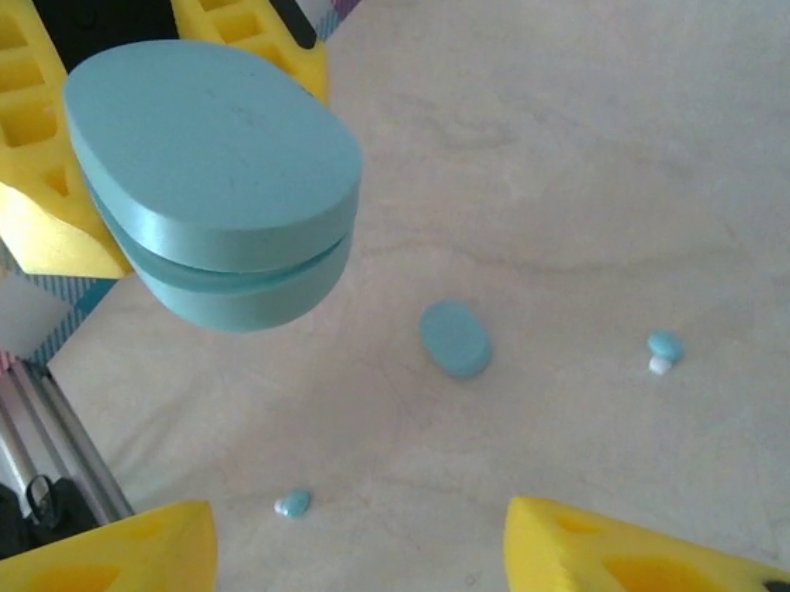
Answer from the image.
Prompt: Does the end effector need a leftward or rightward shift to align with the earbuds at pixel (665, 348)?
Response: right

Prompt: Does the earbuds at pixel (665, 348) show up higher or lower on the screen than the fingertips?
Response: higher

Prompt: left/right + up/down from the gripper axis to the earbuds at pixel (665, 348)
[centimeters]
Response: 19.3 cm to the right, then 9.5 cm down

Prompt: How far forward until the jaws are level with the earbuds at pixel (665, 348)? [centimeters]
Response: 23.1 cm

